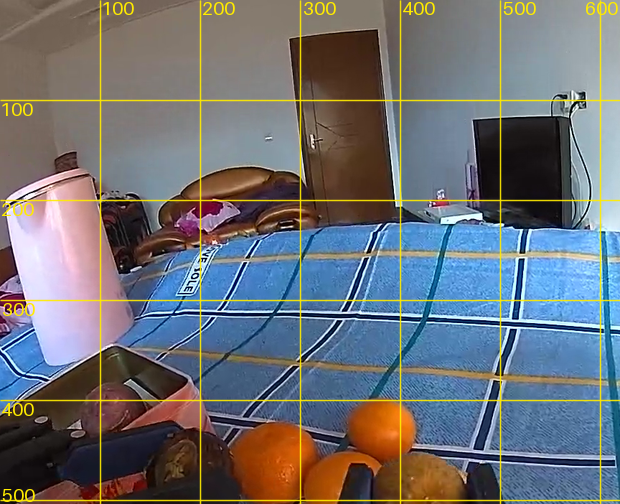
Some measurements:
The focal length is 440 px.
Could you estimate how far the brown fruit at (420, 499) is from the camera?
0.09 metres

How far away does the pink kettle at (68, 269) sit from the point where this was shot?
0.47 metres

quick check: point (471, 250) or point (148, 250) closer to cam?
point (471, 250)

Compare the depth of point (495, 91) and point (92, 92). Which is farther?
point (92, 92)

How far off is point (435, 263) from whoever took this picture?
0.41 metres

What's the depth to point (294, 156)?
4.39 metres

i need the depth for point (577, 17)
1.32 metres

